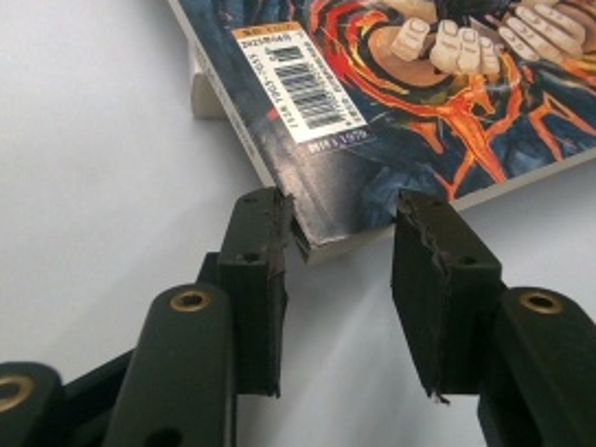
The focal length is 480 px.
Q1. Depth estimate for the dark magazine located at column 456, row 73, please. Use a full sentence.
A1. The distance from the camera to the dark magazine located at column 456, row 73 is 13.2 cm.

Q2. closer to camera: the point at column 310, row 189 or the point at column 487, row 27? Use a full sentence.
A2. Out of the point at column 310, row 189 and the point at column 487, row 27, closest to the camera is the point at column 310, row 189.

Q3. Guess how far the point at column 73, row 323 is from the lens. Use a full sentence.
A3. The depth of the point at column 73, row 323 is 10.4 cm.

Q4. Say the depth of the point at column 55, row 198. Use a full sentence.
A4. From the viewpoint of this photo, the point at column 55, row 198 is 11.8 cm away.

